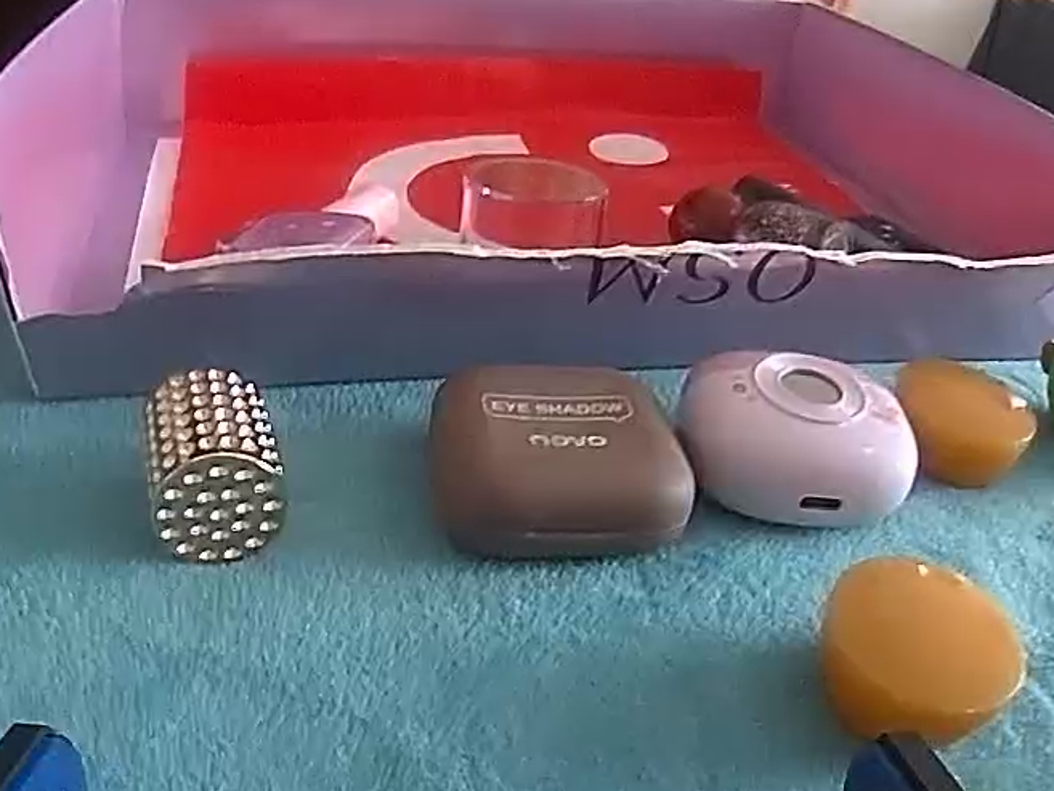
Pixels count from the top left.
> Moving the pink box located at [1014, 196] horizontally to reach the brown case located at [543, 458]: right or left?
Left
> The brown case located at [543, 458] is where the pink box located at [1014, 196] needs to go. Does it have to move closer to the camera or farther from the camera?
Closer
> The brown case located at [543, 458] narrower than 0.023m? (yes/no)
No
